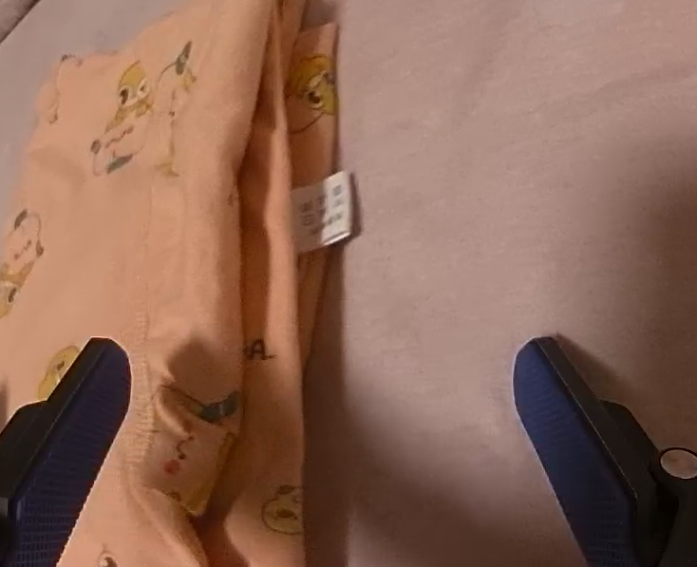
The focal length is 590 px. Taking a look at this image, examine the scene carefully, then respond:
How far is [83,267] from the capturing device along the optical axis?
187 millimetres

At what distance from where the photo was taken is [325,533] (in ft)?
0.460

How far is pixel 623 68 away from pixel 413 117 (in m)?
0.059

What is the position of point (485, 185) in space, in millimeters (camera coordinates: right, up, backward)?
(33, 23, -137)

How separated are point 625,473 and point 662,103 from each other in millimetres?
82

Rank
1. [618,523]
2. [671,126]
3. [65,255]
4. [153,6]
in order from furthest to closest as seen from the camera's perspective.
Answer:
[153,6]
[65,255]
[671,126]
[618,523]

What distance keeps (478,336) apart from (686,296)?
4.7 centimetres

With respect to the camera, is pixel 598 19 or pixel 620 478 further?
pixel 598 19

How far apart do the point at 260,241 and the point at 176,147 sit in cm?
4.5

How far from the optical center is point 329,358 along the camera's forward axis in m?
0.153

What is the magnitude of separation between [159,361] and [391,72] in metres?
0.105

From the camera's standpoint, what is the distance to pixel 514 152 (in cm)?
13.4

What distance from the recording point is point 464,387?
0.128 metres

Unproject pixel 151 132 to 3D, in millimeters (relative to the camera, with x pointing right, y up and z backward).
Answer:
(-68, 51, -187)

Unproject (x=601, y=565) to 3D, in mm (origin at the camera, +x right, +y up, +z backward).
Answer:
(38, -44, -76)

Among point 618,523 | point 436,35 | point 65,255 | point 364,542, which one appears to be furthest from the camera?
point 65,255

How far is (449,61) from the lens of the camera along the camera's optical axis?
152mm

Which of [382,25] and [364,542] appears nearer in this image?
[364,542]

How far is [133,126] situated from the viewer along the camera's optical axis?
19.9 centimetres

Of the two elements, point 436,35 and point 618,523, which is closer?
point 618,523

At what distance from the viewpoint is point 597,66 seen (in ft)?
0.404

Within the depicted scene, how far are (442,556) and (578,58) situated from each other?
0.121 meters

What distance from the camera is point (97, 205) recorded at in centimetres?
19.5
